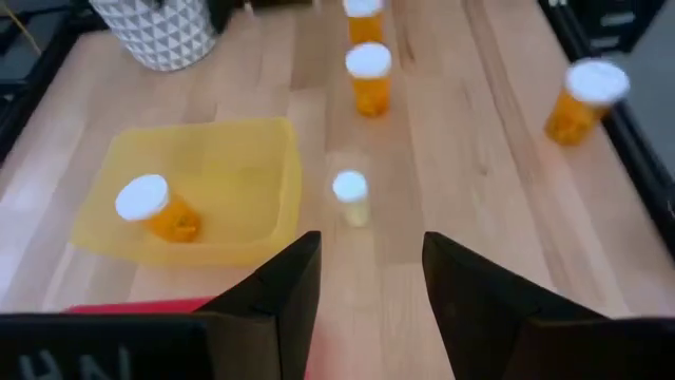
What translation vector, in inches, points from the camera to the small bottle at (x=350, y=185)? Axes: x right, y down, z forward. 0.3, -0.3, 10.9
